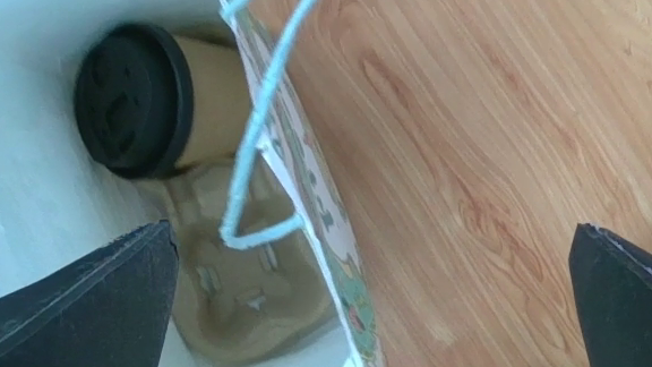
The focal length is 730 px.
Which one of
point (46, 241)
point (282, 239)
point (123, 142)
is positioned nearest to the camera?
point (46, 241)

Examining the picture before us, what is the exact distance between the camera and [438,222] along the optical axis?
52.8 centimetres

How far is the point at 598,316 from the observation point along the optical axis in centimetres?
12.9

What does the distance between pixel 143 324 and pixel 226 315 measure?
360 mm

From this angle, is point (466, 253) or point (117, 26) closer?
point (117, 26)

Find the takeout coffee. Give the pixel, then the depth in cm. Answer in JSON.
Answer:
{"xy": [146, 102], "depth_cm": 39.3}

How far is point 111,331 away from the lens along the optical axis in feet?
0.381

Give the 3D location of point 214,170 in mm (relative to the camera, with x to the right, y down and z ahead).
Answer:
(-73, -9, 494)

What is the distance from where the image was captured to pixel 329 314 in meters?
0.501

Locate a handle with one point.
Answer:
(257, 121)

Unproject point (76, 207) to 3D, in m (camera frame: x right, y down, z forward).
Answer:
(-0.125, 0.012, 0.377)

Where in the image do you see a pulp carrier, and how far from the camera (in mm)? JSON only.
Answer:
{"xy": [231, 284], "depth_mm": 499}

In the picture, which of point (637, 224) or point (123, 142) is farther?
point (637, 224)

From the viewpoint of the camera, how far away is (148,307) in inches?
5.35

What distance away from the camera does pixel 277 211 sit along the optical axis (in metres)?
0.519

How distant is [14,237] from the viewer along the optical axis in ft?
1.018

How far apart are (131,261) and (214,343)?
0.346m

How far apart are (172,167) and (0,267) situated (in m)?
0.137

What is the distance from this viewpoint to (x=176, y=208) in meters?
0.478

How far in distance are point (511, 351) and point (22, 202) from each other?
0.351 meters
